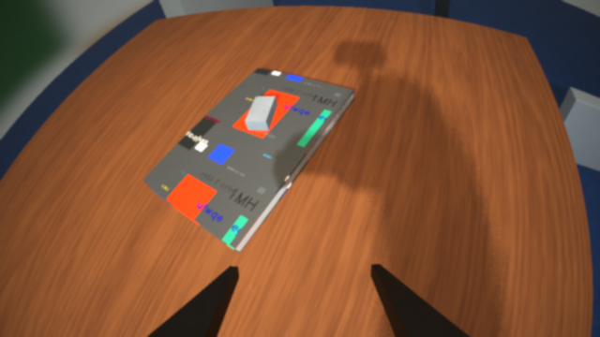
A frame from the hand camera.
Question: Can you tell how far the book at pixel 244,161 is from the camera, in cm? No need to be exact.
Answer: 32 cm

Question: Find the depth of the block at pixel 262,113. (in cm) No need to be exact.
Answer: 34 cm

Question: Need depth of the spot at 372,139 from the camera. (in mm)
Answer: 327 mm

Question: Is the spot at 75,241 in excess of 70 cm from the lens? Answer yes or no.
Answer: No

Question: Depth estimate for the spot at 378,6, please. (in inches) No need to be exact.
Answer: 90 in

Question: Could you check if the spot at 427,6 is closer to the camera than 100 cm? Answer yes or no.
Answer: No

